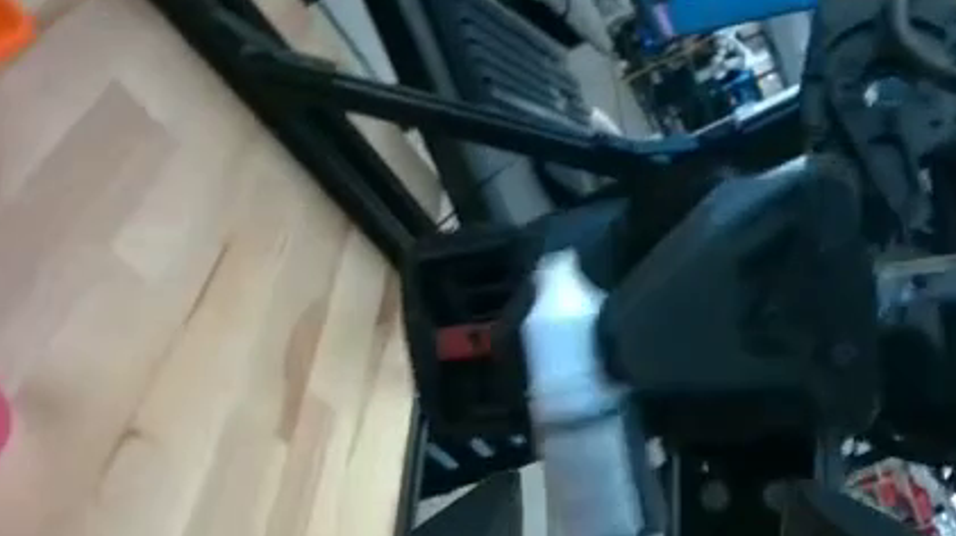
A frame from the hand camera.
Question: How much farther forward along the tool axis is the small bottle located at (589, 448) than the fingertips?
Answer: ~0.4 in.

